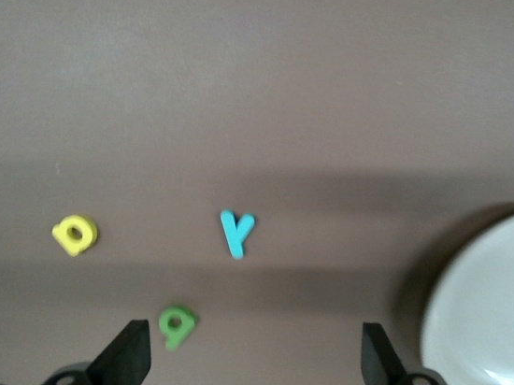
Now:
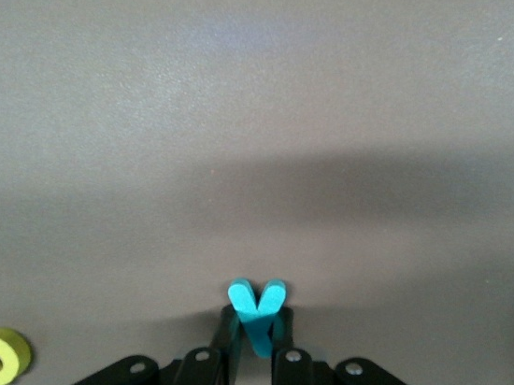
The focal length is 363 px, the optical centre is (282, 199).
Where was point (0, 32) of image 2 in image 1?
[110, 36]
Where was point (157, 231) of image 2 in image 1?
[187, 167]
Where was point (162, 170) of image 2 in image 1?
[195, 131]
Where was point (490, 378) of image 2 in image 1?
[373, 280]
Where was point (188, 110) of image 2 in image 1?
[216, 98]
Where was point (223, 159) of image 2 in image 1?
[233, 129]
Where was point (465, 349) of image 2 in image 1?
[361, 261]
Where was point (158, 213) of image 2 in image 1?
[190, 157]
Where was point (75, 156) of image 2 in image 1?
[144, 116]
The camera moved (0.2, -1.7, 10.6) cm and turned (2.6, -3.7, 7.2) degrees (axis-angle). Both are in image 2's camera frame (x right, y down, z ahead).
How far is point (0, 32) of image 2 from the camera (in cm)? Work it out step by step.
Match in image 1: (110, 36)
Lens distortion: small
With the camera's turn undone = (110, 36) rotated by (-2.6, 3.7, -7.2) degrees = (124, 80)
Parallax in x = 124 - 0 = 124 px
Pixels from centre = 124 - 282 = -158 px
Depth = (focal length × move right - pixels from centre × move ahead) / parallax = (363 × 0.2 - (-158) × 10.6) / 124 = (72.6 - (-1674.8)) / 124 = 1747.4 / 124 = 14.1 cm
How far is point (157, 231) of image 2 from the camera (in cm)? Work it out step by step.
Match in image 1: (187, 167)
Lens distortion: small
With the camera's turn undone = (187, 167) rotated by (-2.6, 3.7, -7.2) degrees = (210, 194)
Parallax in x = 210 - 157 = 53 px
Pixels from centre = 210 - 282 = -72 px
Depth = (focal length × move right - pixels from centre × move ahead) / parallax = (363 × 0.2 - (-72) × 10.6) / 53 = (72.6 - (-763.2)) / 53 = 835.8 / 53 = 15.8 cm
